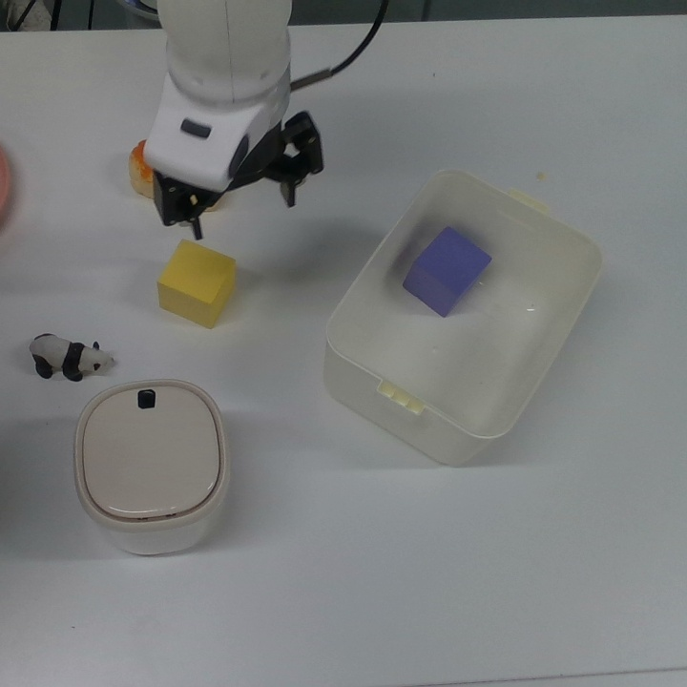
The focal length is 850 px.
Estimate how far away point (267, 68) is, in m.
0.565
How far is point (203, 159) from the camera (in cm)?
58.3
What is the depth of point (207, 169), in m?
0.583
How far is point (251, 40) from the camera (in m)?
0.528
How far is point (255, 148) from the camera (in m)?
0.644
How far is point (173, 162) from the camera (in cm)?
58.8
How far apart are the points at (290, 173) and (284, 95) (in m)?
0.130
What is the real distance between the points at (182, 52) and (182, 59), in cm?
0.9
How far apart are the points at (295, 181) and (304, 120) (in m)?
0.064
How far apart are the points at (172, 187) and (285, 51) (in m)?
0.161
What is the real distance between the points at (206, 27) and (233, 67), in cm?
4.2
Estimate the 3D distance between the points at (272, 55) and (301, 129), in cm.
14.8
